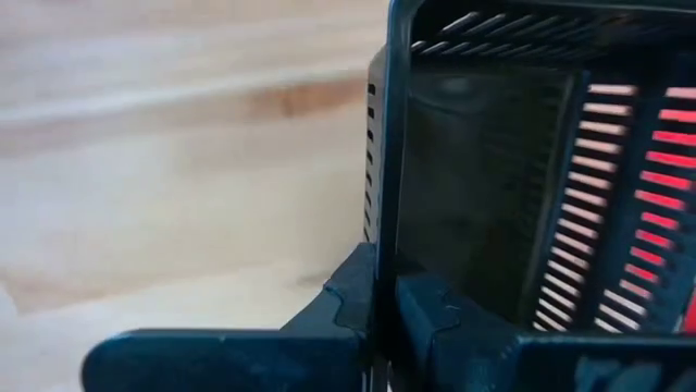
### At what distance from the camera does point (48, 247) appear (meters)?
0.168

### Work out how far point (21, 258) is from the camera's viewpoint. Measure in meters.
0.167

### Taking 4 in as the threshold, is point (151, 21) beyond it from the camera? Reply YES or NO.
YES

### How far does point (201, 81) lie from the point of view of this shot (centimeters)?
15.9

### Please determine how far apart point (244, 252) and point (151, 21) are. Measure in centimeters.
11.4

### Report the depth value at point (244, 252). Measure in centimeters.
18.7

